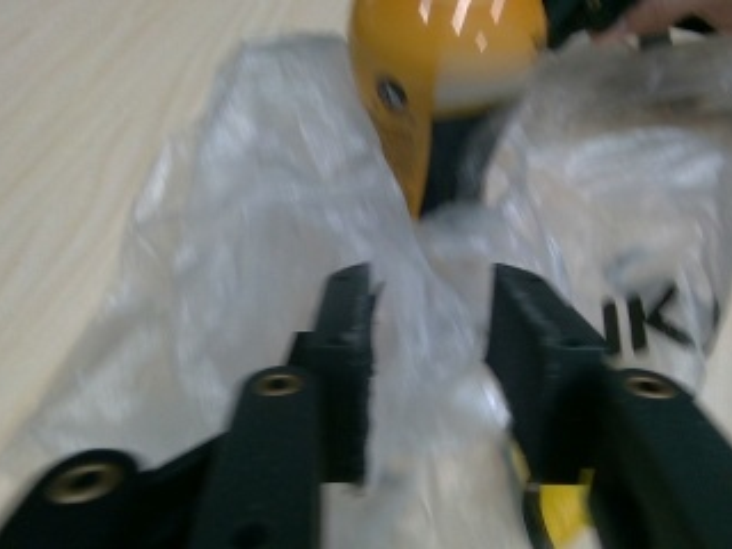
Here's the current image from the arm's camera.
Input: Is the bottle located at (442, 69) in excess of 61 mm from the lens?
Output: Yes
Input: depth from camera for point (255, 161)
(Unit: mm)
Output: 277
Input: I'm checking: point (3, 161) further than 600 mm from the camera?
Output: No
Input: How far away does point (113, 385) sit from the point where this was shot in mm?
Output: 217
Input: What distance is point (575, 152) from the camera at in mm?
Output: 280
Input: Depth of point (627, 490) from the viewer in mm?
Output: 60
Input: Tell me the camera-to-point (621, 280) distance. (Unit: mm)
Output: 214
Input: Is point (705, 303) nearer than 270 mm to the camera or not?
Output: Yes
